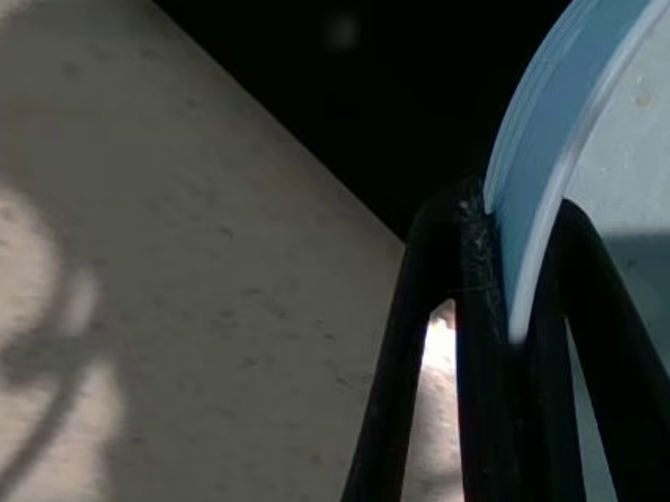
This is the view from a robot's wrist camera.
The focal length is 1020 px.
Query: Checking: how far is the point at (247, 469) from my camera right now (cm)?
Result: 29.9 cm
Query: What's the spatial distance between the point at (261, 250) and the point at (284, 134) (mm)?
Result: 34 mm
